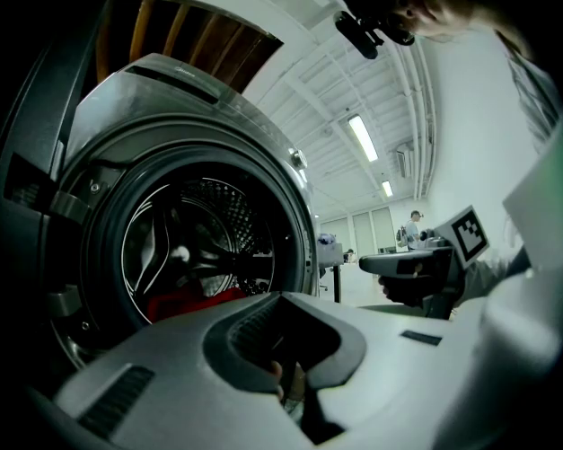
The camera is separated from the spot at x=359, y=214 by 520.9 cm.
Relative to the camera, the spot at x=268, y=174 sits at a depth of 28.3 cm.
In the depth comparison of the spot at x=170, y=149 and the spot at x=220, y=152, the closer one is the spot at x=170, y=149.
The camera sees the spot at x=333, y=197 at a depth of 445.3 cm.
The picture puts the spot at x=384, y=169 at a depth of 289.0 cm.
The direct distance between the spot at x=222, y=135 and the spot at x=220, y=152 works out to 3.6 cm.
